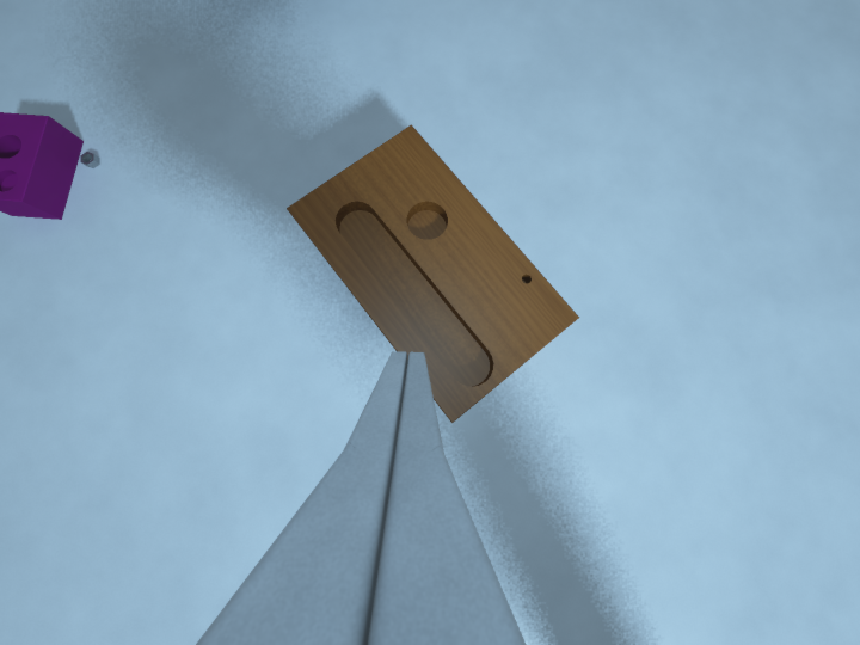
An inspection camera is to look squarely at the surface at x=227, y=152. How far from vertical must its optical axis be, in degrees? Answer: 0
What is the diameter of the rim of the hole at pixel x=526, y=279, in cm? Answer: 0.5
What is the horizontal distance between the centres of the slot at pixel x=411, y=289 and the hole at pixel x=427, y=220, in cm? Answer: 4.0
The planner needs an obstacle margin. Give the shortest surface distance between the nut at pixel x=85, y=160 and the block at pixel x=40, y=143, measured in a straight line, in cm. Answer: 0.6
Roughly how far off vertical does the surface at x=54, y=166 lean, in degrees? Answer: 0
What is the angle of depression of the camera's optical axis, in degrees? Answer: 80
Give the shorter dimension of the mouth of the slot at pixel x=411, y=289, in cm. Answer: 2.3
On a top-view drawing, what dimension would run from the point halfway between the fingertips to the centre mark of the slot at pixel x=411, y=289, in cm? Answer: 4.2
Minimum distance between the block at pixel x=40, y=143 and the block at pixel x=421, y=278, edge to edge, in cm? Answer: 19.0
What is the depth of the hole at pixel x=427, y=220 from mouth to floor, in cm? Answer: 1.0
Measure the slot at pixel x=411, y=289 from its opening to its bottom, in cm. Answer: 1.0
